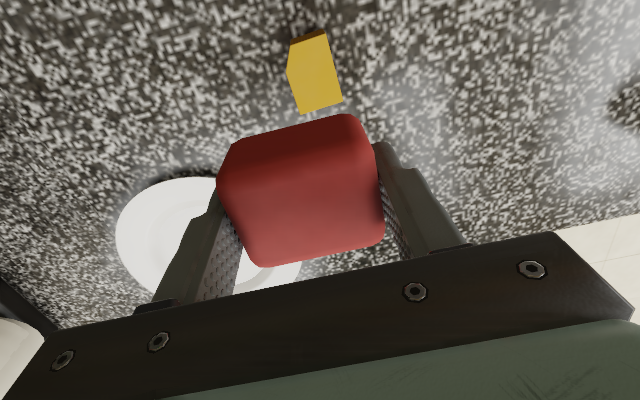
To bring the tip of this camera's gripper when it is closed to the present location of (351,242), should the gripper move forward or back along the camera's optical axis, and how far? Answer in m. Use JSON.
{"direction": "back", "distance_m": 0.024}

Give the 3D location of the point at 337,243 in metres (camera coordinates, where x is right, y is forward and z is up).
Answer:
(0.007, 0.128, -0.017)

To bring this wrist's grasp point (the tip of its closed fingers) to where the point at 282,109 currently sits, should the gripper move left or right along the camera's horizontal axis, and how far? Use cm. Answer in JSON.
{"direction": "left", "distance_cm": 4.0}

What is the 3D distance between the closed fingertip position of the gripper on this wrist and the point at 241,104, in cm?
27.5

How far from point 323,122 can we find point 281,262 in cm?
6.0

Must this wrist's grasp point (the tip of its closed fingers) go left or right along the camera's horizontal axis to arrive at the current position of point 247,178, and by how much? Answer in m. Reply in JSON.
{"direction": "left", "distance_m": 0.019}

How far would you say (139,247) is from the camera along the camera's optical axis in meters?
0.485

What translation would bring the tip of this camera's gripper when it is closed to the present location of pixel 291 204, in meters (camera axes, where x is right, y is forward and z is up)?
(-0.004, -0.036, -0.012)

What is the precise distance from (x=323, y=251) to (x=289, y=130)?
51 millimetres

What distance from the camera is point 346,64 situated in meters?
0.371

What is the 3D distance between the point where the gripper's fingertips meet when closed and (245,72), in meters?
0.269

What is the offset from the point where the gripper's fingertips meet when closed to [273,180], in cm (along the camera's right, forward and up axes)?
(-1.0, -4.1, -0.4)

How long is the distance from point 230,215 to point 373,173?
5.5 cm

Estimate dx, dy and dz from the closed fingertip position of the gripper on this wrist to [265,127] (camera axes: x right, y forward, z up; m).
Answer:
(-0.063, 0.255, 0.082)

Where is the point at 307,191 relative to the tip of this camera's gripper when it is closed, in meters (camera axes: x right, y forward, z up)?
(0.002, -0.039, -0.007)

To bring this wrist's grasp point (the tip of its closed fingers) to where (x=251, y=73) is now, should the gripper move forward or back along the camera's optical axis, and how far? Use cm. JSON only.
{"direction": "forward", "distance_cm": 21.8}

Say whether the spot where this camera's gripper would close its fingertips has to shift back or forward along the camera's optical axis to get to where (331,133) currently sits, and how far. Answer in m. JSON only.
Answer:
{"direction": "back", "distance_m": 0.035}

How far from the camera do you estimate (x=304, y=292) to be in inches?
2.54

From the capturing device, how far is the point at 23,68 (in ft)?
1.164

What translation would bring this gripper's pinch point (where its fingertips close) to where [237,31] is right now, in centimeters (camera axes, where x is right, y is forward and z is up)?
(-8.3, 19.4, 17.2)
